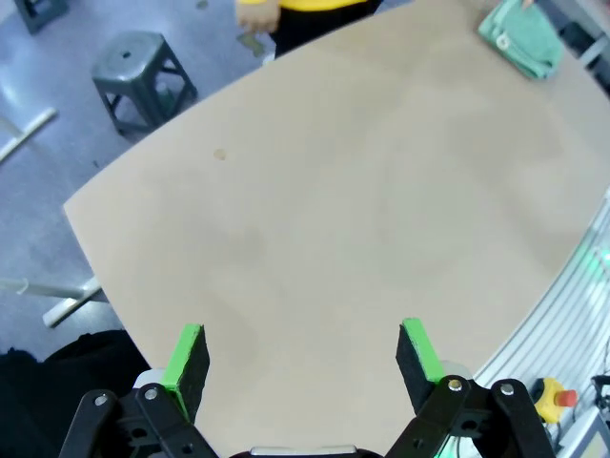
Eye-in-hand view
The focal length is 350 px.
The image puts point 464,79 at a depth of 0.567 m.
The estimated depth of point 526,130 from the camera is 0.555 m.
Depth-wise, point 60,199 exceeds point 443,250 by 0.812 m.
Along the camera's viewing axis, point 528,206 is 0.517 m out.
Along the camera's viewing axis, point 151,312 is 0.435 m out.
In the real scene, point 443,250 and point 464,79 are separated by 0.344 m, point to point.
